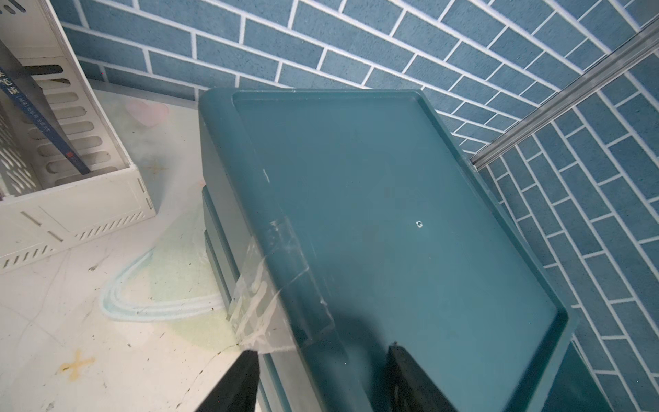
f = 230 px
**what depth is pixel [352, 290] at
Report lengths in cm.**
That's 10 cm.

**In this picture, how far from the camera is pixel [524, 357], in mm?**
Pixel [524, 357] sits about 133 mm away.

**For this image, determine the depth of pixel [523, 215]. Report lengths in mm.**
Pixel [523, 215] sits about 617 mm away.

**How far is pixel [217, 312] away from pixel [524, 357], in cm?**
Roughly 28 cm in a straight line.

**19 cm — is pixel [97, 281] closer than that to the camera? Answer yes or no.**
No.

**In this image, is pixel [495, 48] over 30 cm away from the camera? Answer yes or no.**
Yes.

